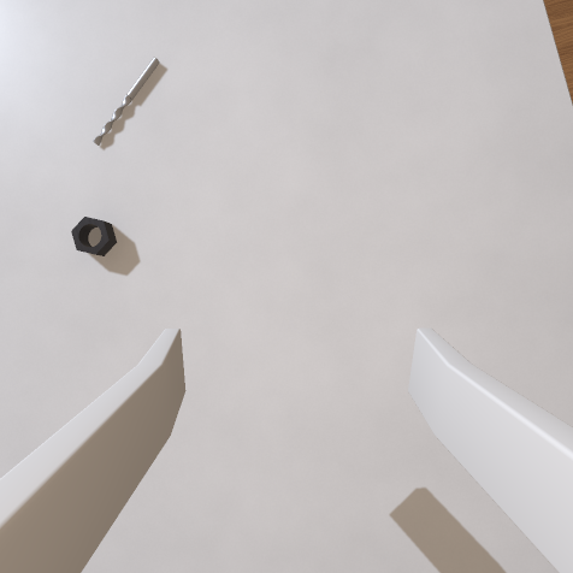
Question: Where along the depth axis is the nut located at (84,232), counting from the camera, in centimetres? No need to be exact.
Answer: Around 18 cm

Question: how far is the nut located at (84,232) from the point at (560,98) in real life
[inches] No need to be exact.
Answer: Around 9 in

